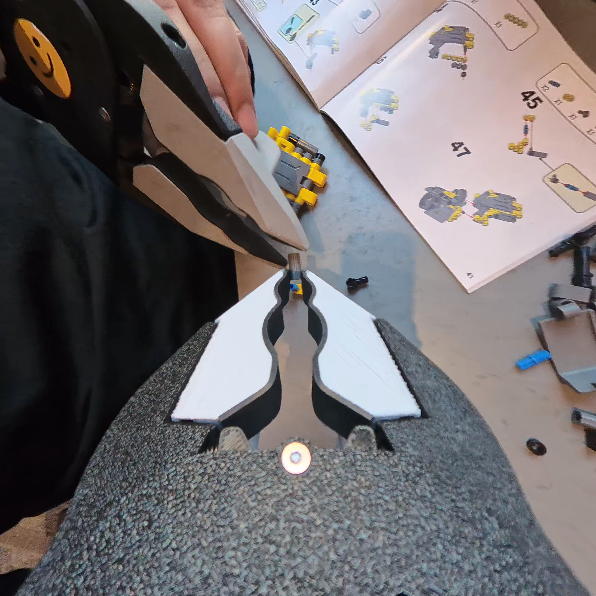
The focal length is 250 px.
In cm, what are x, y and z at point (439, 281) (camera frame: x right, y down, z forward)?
(9.3, -1.1, 16.5)

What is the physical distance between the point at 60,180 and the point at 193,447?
0.265 meters

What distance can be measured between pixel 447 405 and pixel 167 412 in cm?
7.3

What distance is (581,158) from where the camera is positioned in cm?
14.6

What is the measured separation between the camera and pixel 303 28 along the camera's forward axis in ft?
0.666

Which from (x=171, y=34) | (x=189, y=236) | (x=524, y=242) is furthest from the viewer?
(x=189, y=236)

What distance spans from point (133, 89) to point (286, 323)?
156 millimetres

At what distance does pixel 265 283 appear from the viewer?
121mm

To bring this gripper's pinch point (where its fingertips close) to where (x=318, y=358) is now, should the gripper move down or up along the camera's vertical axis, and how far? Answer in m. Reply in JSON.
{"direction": "down", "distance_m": 0.033}

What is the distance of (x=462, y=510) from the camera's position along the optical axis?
1.76 inches

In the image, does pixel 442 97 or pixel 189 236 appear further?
pixel 189 236

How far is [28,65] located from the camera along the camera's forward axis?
116mm

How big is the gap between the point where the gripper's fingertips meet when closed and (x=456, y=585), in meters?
0.131

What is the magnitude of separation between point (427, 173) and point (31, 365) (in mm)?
297

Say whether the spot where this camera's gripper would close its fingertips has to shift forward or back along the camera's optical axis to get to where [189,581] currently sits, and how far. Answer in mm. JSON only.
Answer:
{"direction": "back", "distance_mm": 116}

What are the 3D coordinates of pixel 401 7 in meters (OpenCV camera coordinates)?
(0.075, -0.209, 0.180)

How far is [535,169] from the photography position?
0.502 feet

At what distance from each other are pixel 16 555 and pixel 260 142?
217.3cm

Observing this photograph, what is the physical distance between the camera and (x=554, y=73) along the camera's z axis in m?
0.152

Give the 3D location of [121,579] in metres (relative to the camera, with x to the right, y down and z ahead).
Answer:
(-0.026, 0.042, 0.037)

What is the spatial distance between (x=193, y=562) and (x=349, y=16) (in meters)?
0.298

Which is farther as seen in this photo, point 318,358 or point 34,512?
point 34,512

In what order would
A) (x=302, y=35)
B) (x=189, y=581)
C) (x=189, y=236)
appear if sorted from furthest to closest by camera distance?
(x=189, y=236) → (x=302, y=35) → (x=189, y=581)

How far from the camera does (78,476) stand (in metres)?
0.209

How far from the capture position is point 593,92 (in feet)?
0.481

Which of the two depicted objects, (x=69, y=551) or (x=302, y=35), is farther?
(x=302, y=35)

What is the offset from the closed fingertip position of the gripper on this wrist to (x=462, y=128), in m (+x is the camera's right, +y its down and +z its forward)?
(0.109, -0.098, 0.012)
